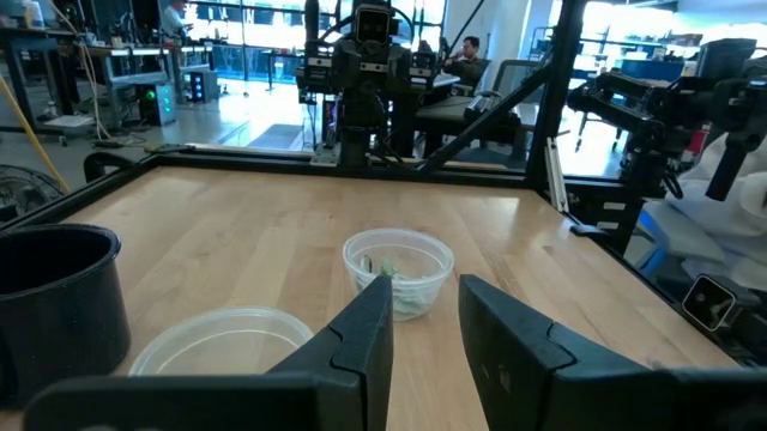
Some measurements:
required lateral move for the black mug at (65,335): left
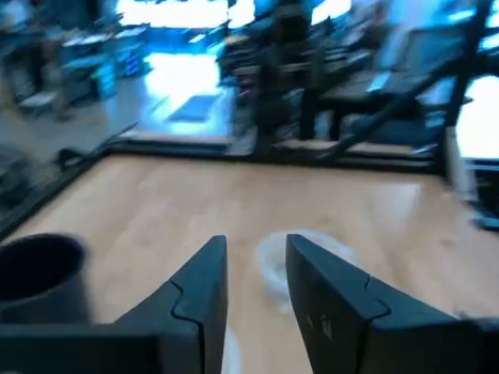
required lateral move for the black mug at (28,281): left
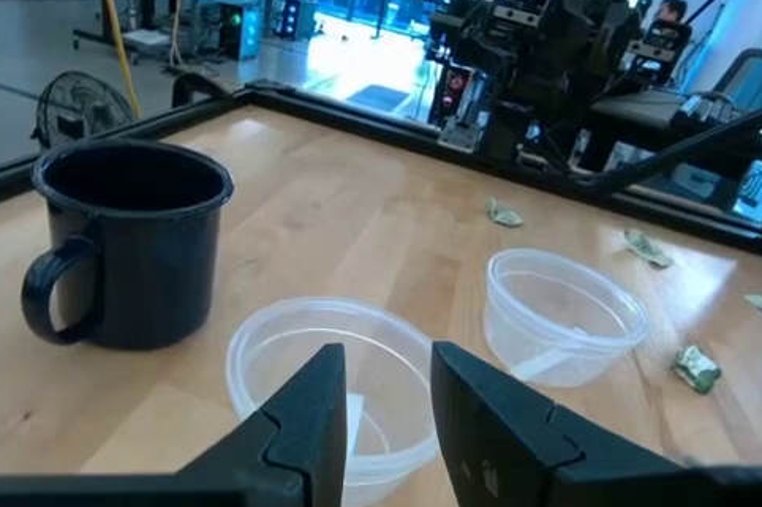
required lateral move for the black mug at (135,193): left
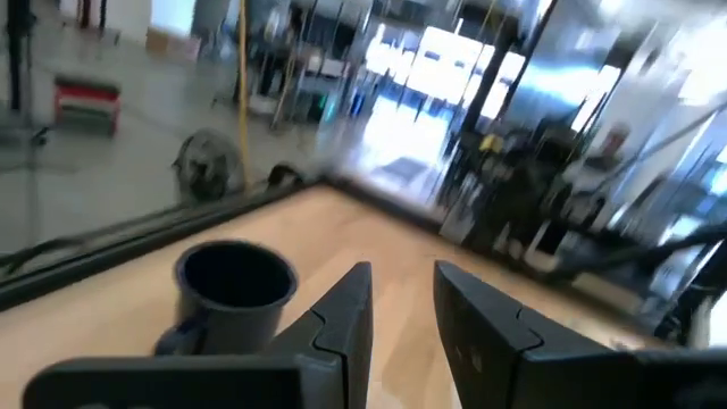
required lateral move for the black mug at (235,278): left
